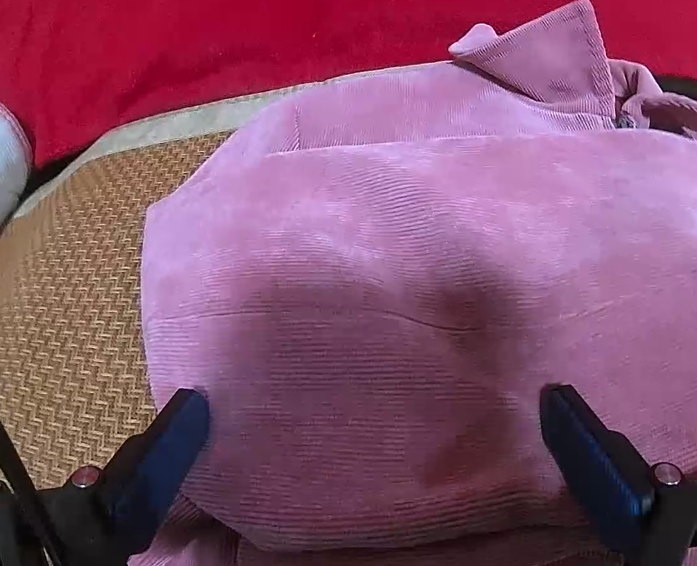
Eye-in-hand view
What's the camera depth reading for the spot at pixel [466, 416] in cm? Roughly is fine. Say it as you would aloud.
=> Nine centimetres.
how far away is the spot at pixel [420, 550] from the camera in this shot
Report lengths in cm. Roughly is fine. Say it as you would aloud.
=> Eight centimetres.
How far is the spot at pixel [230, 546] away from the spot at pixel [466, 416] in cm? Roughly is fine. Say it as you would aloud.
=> Eight centimetres.
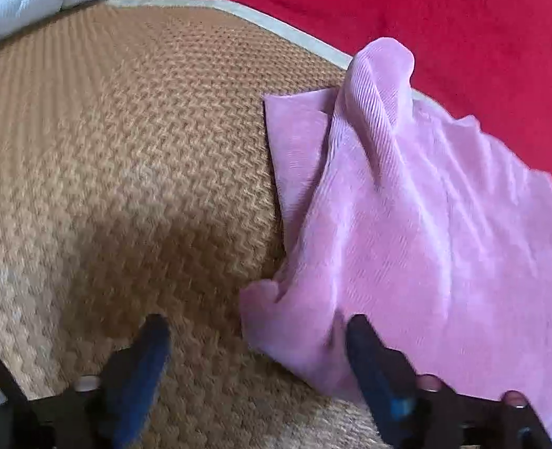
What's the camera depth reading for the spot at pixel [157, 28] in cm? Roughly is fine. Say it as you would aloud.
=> Twenty-four centimetres.
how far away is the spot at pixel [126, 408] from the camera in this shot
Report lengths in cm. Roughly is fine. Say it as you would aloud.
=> Six centimetres.
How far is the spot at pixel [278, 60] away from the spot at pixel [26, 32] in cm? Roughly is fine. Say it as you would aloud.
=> Twenty-six centimetres.
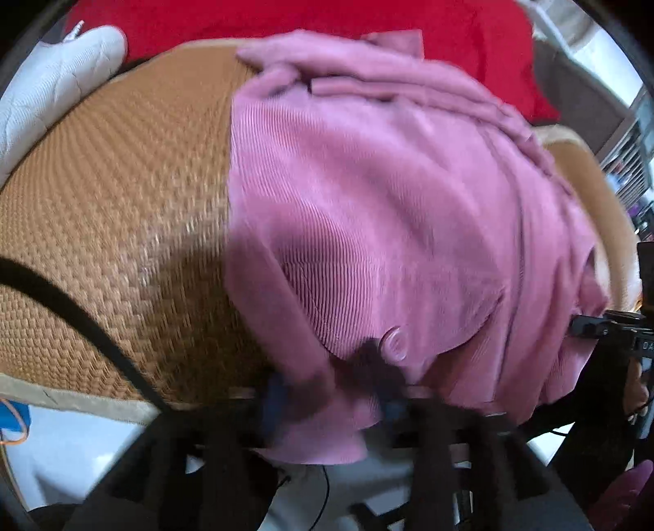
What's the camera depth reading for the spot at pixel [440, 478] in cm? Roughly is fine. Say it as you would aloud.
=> Four centimetres.
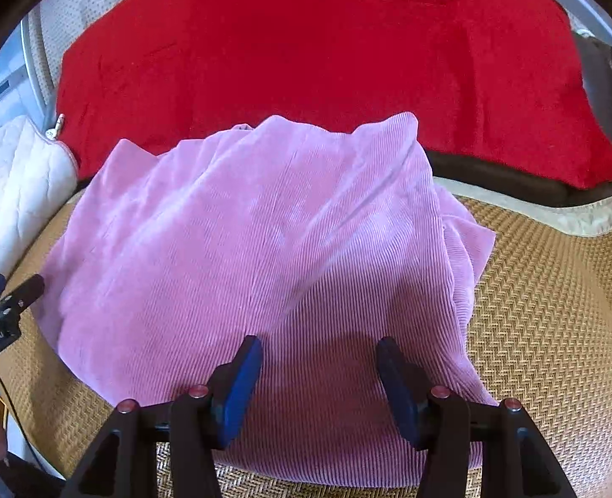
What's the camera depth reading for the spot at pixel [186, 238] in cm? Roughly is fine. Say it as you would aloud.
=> Fifteen centimetres.
